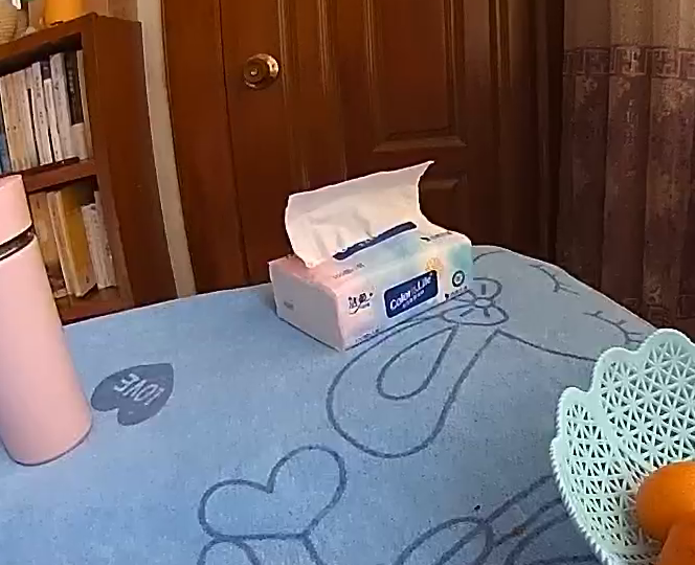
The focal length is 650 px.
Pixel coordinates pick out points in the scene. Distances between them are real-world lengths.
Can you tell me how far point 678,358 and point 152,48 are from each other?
1257 millimetres

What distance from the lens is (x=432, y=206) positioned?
4.399 ft

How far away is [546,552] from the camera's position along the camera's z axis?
23.9 centimetres

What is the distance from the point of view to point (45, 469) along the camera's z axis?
34.9 centimetres

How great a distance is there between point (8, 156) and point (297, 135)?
602mm

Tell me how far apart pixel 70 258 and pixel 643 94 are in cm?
104.9

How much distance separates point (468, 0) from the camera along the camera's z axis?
121.3cm

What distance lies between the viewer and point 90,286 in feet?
4.032

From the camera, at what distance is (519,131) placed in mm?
1289

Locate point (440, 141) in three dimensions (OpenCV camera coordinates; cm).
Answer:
(18.0, -29.3, 130.3)

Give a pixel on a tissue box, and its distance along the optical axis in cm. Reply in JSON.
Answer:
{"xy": [374, 278], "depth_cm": 43.5}

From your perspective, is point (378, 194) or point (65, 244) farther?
point (65, 244)

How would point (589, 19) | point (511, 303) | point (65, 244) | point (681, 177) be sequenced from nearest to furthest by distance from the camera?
point (511, 303)
point (681, 177)
point (589, 19)
point (65, 244)

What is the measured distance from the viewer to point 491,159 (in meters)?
1.308

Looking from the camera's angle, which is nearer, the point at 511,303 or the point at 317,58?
the point at 511,303

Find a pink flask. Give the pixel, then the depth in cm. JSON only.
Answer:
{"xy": [7, 320], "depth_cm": 33.1}

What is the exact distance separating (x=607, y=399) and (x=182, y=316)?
0.359 m

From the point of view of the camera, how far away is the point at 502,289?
1.598ft

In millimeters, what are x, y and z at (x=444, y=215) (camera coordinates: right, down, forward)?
(200, -144, 1346)
